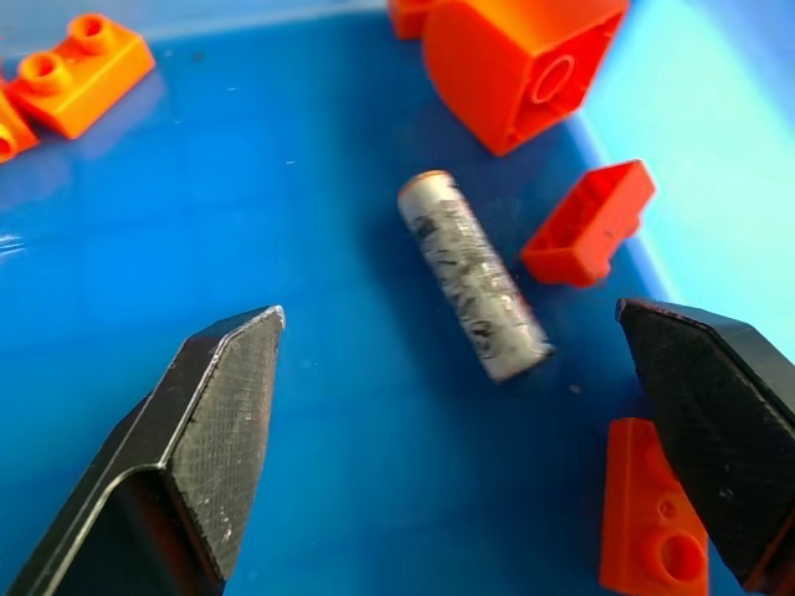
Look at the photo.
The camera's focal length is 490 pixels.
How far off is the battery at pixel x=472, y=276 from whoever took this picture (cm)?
10.6 centimetres.

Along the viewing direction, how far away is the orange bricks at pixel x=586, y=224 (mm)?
108 millimetres.

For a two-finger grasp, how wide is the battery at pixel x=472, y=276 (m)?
0.015 metres.

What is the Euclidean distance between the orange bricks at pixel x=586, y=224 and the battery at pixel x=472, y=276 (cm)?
2.8 centimetres.

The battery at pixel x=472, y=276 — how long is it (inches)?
2.0 inches.

